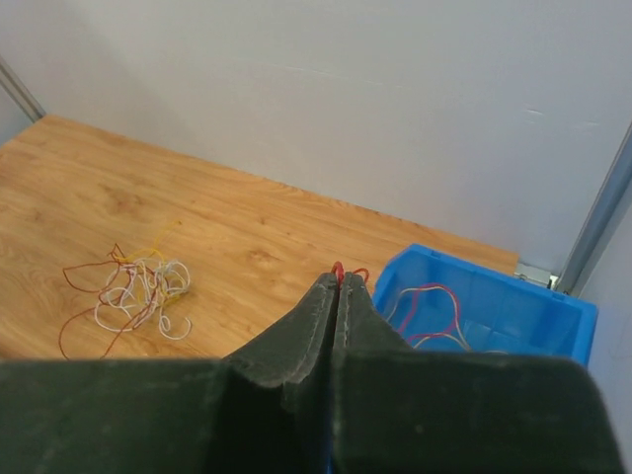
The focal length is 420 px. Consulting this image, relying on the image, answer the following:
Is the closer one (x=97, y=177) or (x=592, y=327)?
(x=592, y=327)

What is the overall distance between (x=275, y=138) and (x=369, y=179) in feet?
0.556

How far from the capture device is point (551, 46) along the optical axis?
0.370 meters

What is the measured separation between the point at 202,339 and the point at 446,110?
438 mm

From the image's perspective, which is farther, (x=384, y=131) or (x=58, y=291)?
(x=58, y=291)

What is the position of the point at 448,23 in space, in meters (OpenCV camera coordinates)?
(0.131, -0.211, 0.405)

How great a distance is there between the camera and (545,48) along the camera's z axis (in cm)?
37.4

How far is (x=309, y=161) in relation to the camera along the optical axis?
0.684 metres

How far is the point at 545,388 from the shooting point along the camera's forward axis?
3.0 cm

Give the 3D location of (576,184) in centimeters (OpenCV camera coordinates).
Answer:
(29.8, -6.1, 45.9)

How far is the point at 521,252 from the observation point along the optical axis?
0.584 meters

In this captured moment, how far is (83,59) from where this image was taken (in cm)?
80.8

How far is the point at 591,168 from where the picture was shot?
1.429 ft

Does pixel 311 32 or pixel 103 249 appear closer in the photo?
pixel 311 32

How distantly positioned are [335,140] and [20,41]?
70.7 cm

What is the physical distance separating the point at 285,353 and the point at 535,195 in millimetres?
509

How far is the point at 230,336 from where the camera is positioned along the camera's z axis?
0.594 metres

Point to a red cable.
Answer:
[338, 268]
